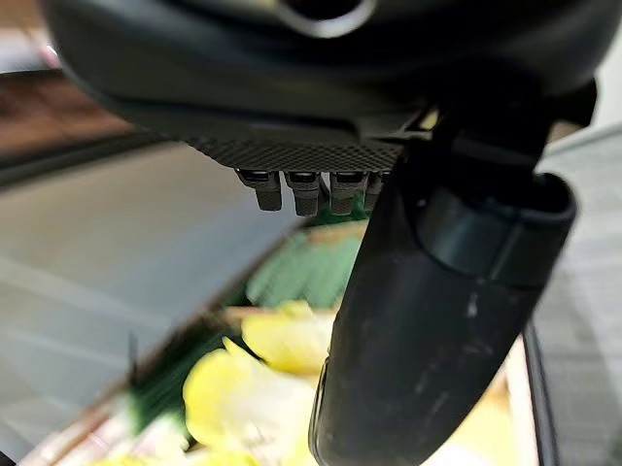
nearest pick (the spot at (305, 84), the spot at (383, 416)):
the spot at (305, 84)
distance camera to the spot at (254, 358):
418 mm
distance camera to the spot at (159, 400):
444 mm
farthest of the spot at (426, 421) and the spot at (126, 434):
the spot at (126, 434)
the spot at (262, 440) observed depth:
329 mm
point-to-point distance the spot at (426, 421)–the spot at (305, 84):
79 mm
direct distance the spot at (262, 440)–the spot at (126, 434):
232 mm
